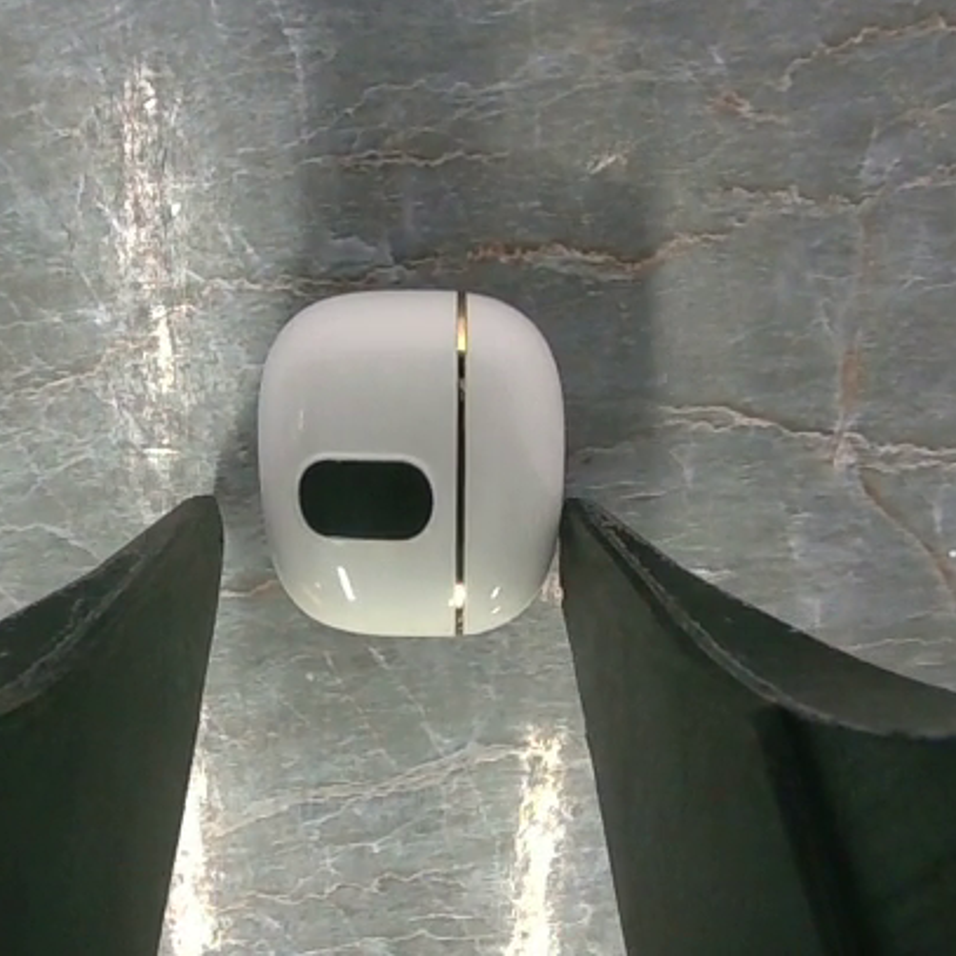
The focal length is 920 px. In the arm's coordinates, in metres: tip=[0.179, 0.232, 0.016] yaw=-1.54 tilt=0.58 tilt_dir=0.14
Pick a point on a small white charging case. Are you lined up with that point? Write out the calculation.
Small white charging case: pixel (409, 402)
Spot straight below the gripper: (390, 522)
Gap right in the picture ≈ 0.005 m
Gap up in the picture ≈ 0.026 m
Picture right, in the arm's axes = (cos(yaw), sin(yaw)) = (cos(-1.54), sin(-1.54)) = (0.031, -1.000)
Picture up, in the arm's axes = (-sin(yaw), cos(yaw)) = (1.000, 0.031)
Move = gap right × picture right + gap up × picture up = 0.005 × (0.031, -1.000) + 0.026 × (1.000, 0.031) = (0.026, -0.004) m
Target = tip + move = (0.179, 0.232) + (0.026, -0.004) = (0.205, 0.228) m
Distance to move = √(0.026² + (-0.004)²) = 0.026 m
Lined up (within 0.02 m)? 0.026 ≥ 0.02, so no
